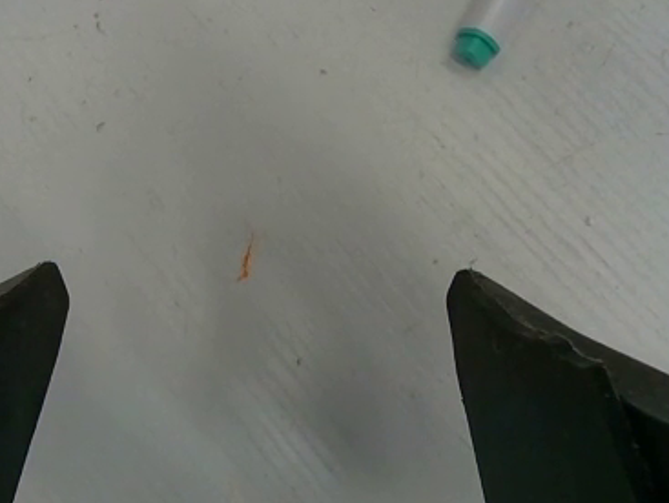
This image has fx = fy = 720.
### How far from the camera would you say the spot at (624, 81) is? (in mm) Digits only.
203

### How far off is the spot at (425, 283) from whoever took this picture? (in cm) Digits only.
21.0

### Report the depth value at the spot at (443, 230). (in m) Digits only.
0.209

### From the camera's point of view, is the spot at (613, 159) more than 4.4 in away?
yes

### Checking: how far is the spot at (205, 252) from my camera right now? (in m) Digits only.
0.217

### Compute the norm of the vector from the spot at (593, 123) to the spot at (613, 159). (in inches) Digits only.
0.5

